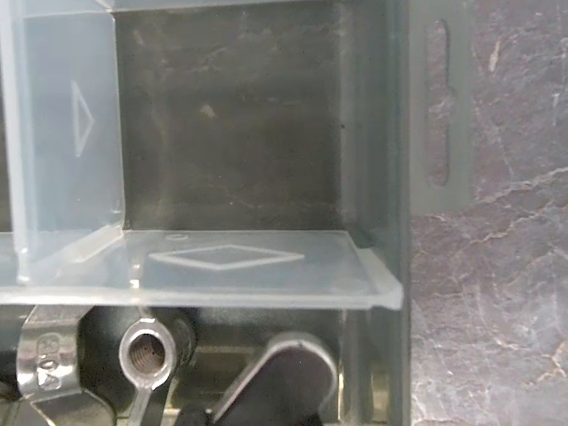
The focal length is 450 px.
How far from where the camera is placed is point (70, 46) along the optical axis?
100 millimetres

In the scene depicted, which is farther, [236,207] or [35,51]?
[236,207]

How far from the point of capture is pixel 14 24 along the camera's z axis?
0.079 meters

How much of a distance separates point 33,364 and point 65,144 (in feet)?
0.225

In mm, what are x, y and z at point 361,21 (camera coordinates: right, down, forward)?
(22, -52, 128)

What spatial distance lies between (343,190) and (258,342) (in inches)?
2.09

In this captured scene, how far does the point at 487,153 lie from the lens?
0.451 ft

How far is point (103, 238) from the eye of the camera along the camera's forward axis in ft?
0.396

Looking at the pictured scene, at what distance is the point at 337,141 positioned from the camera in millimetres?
134

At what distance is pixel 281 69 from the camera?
0.132 metres

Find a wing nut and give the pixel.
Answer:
[294,375]

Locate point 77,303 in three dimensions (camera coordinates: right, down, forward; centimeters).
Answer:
(-4.0, 1.6, 8.4)

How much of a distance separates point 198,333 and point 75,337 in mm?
37

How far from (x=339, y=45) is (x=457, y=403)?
0.110 meters

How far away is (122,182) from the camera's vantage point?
0.136m

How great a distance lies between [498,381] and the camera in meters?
0.148

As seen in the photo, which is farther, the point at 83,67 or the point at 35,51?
the point at 83,67

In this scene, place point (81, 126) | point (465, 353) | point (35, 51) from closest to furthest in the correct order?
point (35, 51)
point (81, 126)
point (465, 353)
